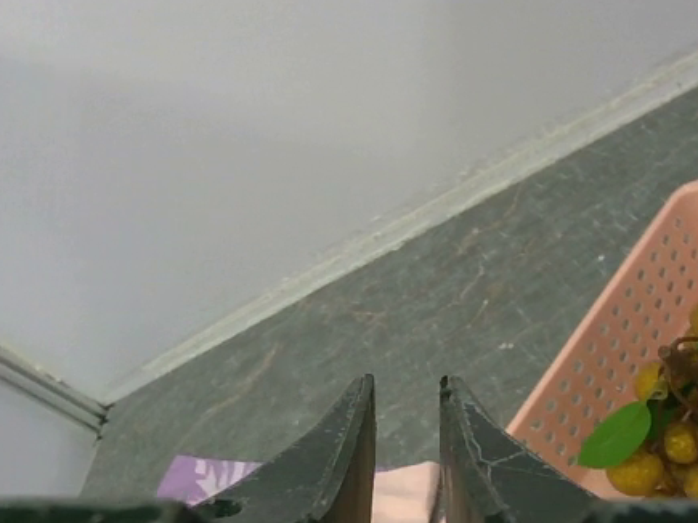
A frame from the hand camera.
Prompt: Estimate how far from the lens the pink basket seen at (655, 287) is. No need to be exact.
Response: 15in

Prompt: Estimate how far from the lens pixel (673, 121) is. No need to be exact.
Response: 22in

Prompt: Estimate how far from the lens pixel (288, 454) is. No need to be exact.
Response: 4in

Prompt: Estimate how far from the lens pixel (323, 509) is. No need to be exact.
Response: 3in

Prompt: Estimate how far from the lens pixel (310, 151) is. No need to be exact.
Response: 27in

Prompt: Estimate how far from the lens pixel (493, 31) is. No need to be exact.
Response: 23in

